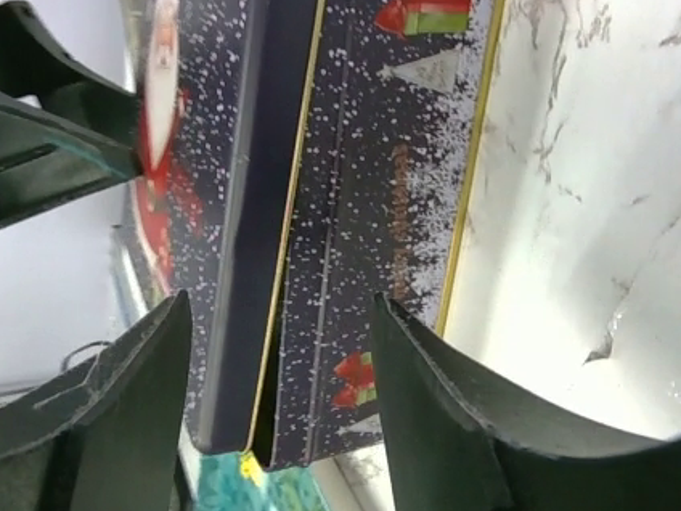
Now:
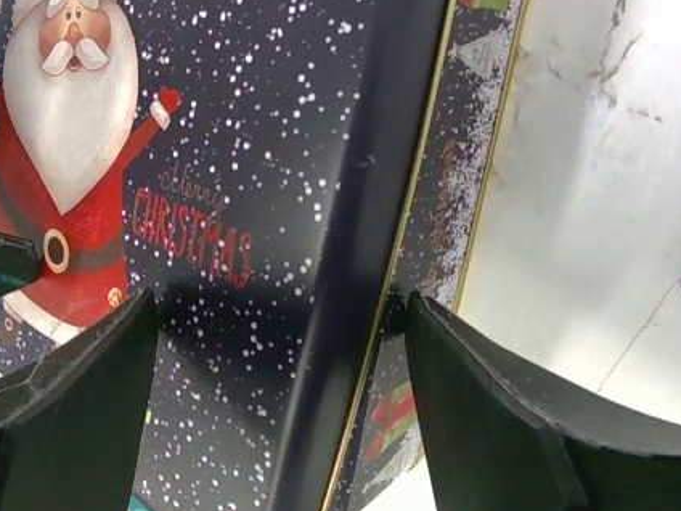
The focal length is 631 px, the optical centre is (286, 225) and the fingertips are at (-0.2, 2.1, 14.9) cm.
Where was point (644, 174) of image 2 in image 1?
[569, 248]
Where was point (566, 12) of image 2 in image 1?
[518, 92]
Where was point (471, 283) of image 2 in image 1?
[452, 321]
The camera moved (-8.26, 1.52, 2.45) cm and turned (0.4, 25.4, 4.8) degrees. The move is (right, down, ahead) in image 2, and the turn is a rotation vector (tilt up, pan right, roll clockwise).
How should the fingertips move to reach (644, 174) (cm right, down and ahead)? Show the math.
Match in image 1: (569, 248)
Lens distortion: small
Corrected for the turn = (569, 248) rotated by (-0.4, -25.4, -4.8) degrees = (274, 240)
Shift in x = 274 − 644 = -370 px
Pixels from centre = 274 − 286 = -12 px
Depth = (focal length × move right − pixels from centre × move ahead) / shift = (631 × (-8.26) − (-12) × 2.45) / (-370) = (-5212.06 − (-29.4)) / (-370) = -5182.66 / (-370) = 14.0 cm
Right of the camera ≈ 8.1 cm
Down from the camera ≈ -1.1 cm
From the fingertips = (right, down, depth) − fingertips = (8.1, -1.1, 14.0) − (-0.2, 2.1, 14.9) = (8.3, -3.2, -0.9) cm
Would closing now pinch that exact spot? no
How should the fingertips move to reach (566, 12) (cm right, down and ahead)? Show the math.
Match in image 1: (518, 92)
Lens distortion: small
Corrected for the turn = (518, 92) rotated by (-0.4, -25.4, -4.8) degrees = (218, 97)
Shift in x = 218 − 566 = -348 px
Pixels from centre = 218 − 286 = -68 px
Depth = (focal length × move right − pixels from centre × move ahead) / shift = (631 × (-8.26) − (-68) × 2.45) / (-348) = (-5212.06 − (-166.6)) / (-348) = -5045.46 / (-348) = 14.5 cm
Right of the camera = (x − centre x) × depth / focal length = (566 − 286) × 14.5 / 631 = 6.4 cm
Down from the camera = (y − centre y) × depth / focal length = (12 − 225) × 14.5 / 631 = -4.9 cm
From the fingertips = (right, down, depth) − fingertips = (6.4, -4.9, 14.5) − (-0.2, 2.1, 14.9) = (6.6, -7.0, -0.4) cm
Would closing now pinch that exact spot? no
